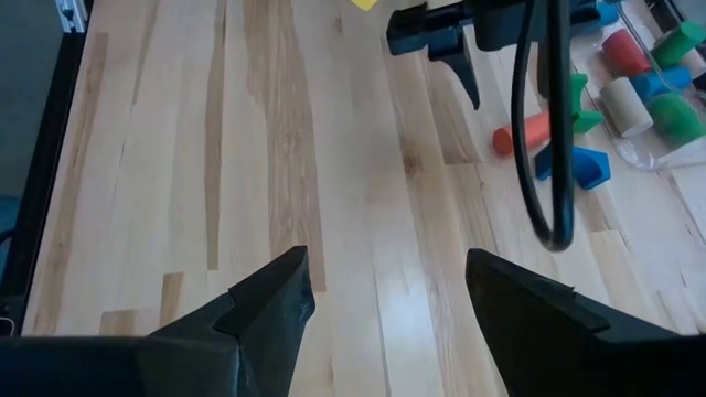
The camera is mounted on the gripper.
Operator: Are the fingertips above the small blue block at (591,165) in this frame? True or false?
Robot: False.
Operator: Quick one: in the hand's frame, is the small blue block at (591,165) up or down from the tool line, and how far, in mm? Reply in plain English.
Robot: The gripper's vertical error to the small blue block at (591,165), expressed in its own frame, is 38 millimetres down.
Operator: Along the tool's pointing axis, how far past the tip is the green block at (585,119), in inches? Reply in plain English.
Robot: Moving straight along its axis, the tool tip reaches the level of the green block at (585,119) after 11.5 inches.
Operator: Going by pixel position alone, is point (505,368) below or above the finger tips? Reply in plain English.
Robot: In the photo, point (505,368) is below the finger tips.
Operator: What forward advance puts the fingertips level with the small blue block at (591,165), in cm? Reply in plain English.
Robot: Only counting the approach direction, the small blue block at (591,165) is forward of the fingertip plane by 25.4 centimetres.
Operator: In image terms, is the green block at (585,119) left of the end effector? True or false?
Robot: False.
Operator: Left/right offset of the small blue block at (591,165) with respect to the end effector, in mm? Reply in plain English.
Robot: The TCP must translate sideways to align with the small blue block at (591,165), by 224 millimetres to the right.
